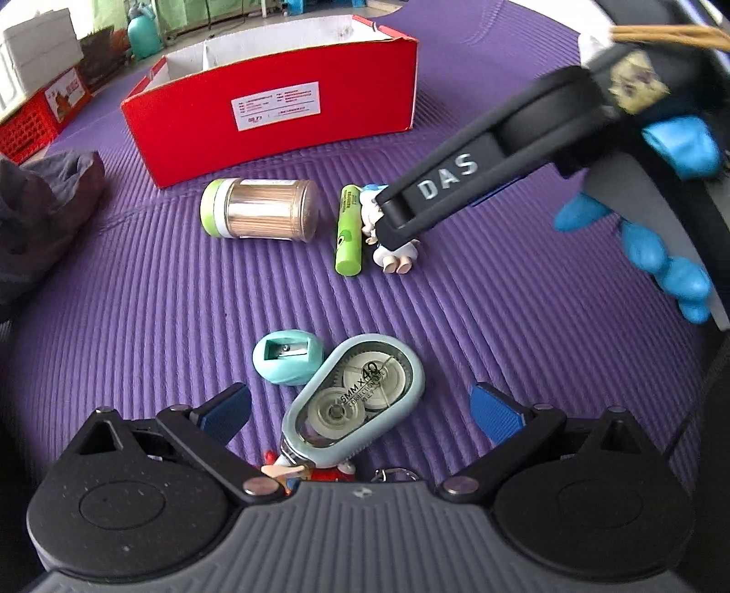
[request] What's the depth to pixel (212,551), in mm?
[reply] It's roughly 40 millimetres from the lens.
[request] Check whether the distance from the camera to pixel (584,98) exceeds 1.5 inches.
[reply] yes
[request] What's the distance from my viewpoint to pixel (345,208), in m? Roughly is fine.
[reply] Roughly 0.24 metres from the viewpoint.
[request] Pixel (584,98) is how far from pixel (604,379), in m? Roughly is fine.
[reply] I get 0.18 metres.
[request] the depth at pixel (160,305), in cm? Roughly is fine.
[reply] 22 centimetres from the camera.
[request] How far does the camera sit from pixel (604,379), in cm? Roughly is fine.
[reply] The depth is 18 centimetres.
